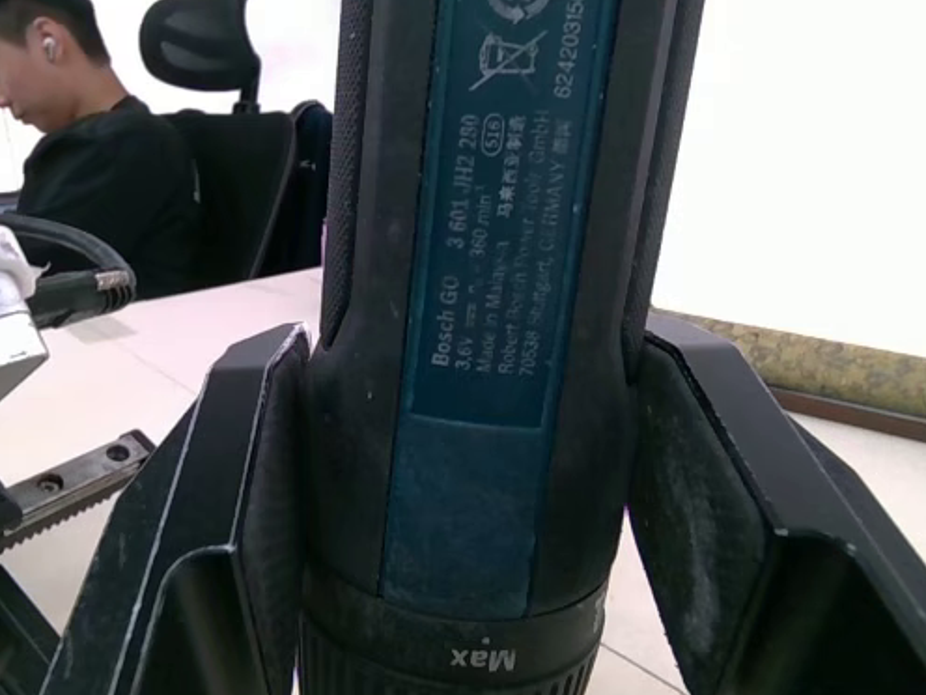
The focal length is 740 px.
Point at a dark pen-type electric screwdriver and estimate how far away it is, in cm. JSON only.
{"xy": [519, 34], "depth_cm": 6.3}
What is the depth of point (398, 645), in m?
0.08
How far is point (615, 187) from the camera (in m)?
0.07
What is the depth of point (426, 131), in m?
0.07
